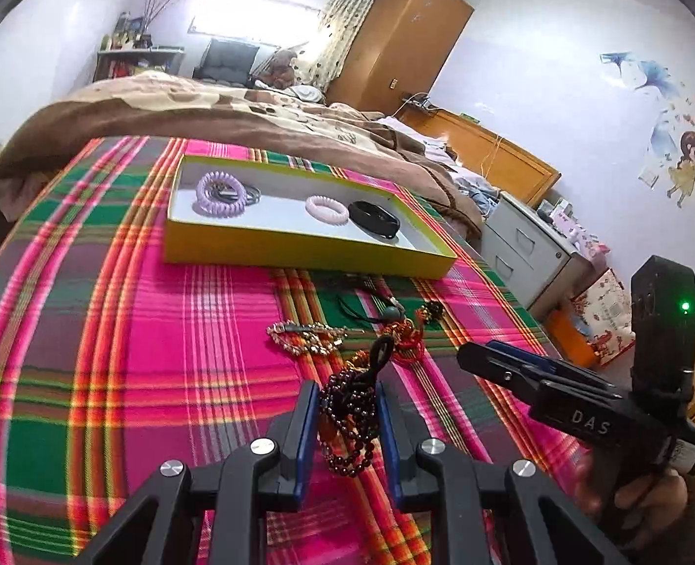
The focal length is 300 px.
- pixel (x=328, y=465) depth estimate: 125mm.
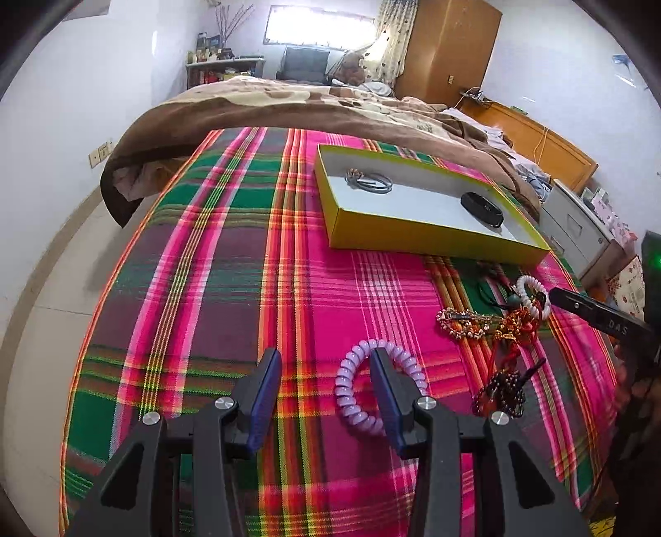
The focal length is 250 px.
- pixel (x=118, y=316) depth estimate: 117mm.
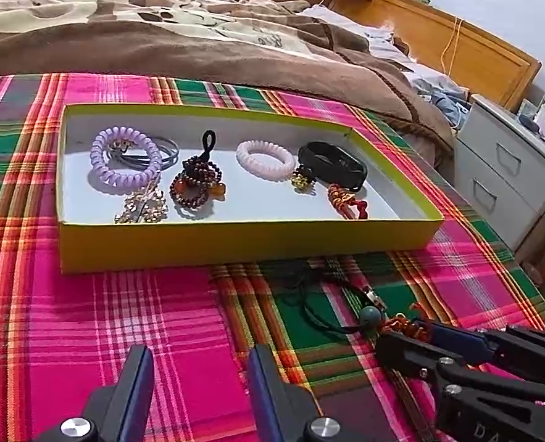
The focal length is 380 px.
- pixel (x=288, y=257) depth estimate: 236mm.
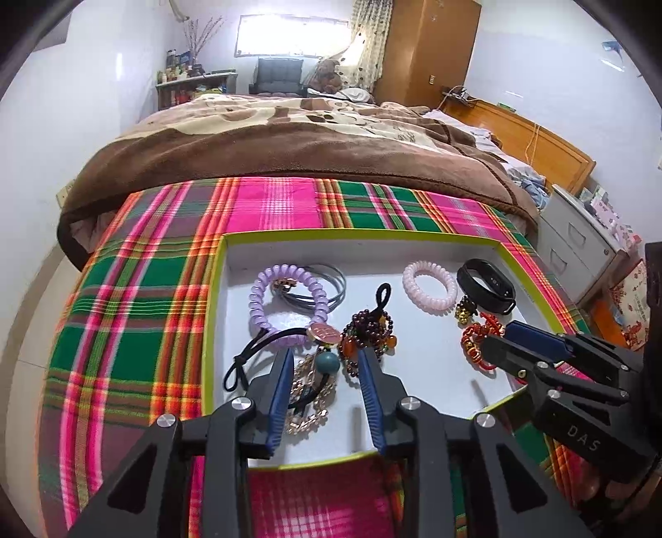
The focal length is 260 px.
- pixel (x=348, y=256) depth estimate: 205mm.
